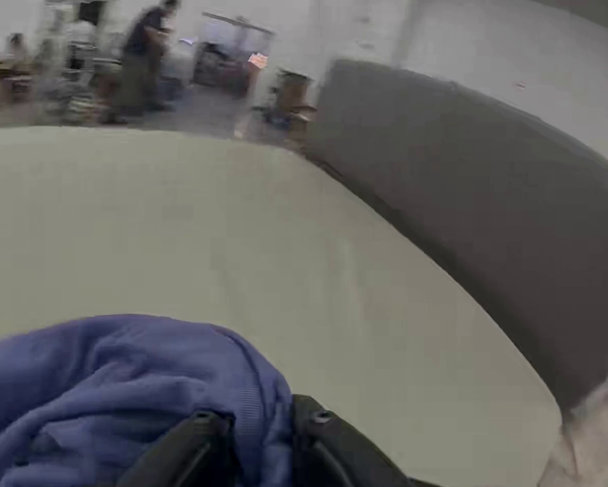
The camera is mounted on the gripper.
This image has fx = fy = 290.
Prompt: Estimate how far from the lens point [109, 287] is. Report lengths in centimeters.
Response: 31.3 centimeters from the camera.

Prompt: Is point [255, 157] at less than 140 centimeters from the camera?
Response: yes

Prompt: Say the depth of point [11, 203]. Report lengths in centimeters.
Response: 35.5 centimeters, roughly.

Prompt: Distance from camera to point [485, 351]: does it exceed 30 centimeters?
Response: yes

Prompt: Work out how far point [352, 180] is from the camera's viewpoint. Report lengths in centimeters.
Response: Roughly 102.2 centimeters from the viewpoint.

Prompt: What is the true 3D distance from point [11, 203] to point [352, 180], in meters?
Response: I'd say 0.982 meters.

